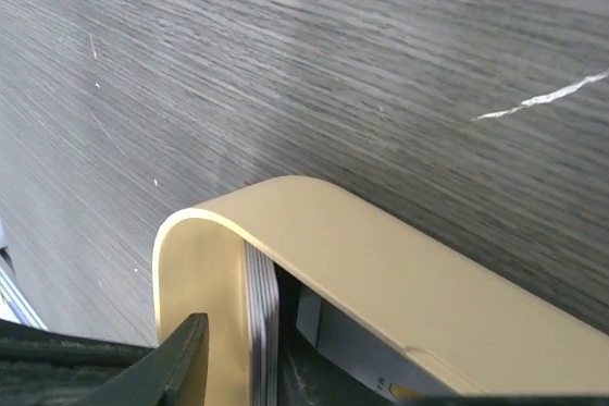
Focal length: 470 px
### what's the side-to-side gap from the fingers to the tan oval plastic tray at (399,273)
Right: 3.6 cm

